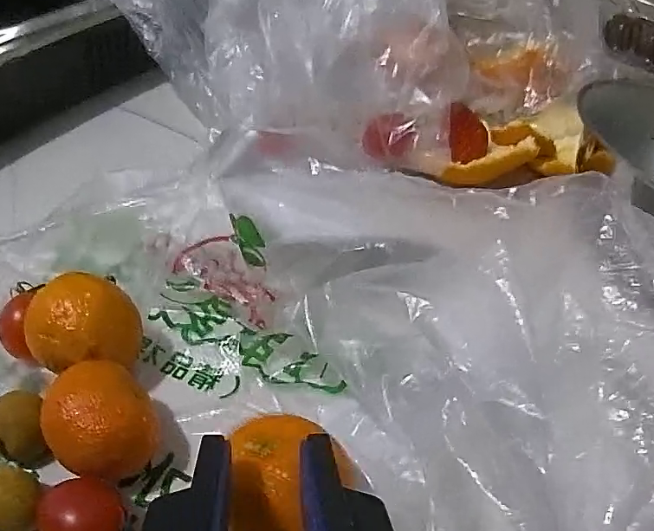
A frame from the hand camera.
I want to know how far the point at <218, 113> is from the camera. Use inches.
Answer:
13.0in
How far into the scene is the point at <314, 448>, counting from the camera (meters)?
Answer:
0.106m
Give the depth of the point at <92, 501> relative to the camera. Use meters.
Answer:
0.132m
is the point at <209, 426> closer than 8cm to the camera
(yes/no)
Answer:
no
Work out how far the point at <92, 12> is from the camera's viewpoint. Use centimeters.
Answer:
36.4cm
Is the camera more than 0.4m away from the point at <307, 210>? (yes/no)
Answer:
no
